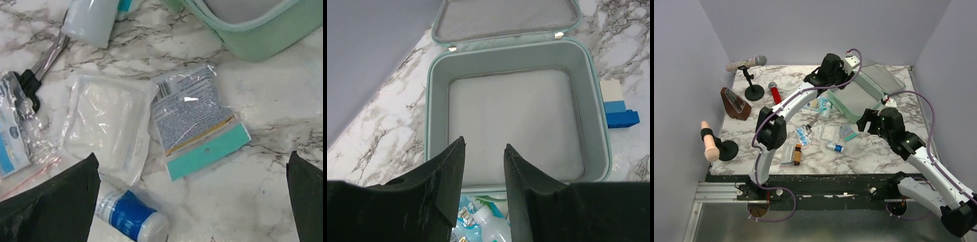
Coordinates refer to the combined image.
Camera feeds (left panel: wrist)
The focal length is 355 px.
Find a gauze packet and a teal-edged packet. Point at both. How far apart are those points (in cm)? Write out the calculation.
Gauze packet: pixel (105, 122), depth ≈ 33.5 cm
Teal-edged packet: pixel (195, 122), depth ≈ 31.1 cm
Difference in the image plane ≈ 8.6 cm
Depth difference = 33.5 - 31.1 = 2.4 cm
Total distance = √(difference in the image plane² + depth difference²) = √(8.6² + 2.4²) = 8.9 cm
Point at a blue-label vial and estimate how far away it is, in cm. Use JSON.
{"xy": [130, 217], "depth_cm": 30.8}
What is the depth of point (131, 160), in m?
0.33
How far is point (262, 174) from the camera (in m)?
0.31
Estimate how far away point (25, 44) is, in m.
0.40
